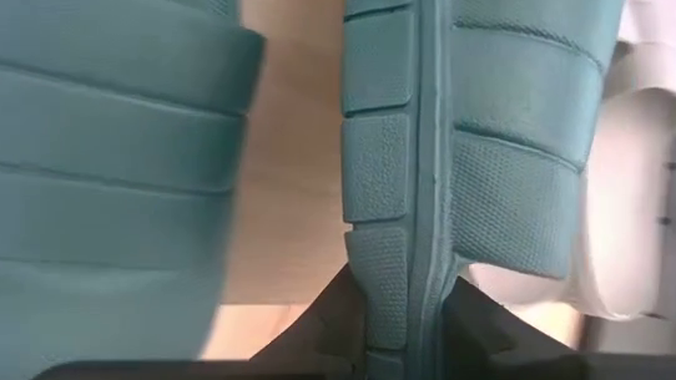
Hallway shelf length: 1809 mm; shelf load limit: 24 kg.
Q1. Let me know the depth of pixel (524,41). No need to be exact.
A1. 8 cm

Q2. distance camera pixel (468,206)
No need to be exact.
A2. 8 cm

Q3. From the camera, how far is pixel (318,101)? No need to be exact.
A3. 18 cm

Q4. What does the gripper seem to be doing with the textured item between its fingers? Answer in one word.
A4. Grasping

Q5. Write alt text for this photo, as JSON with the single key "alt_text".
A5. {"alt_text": "Close-up of a textured teal item between dark gripper fingers, with another teal item to the left and white objects to the right."}

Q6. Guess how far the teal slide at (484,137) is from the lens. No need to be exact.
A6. 8 cm

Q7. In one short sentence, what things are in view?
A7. Teal ribbed items, a pale brown surface, some white objects and dark gripper fingers are in view.

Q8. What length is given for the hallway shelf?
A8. 1809 mm

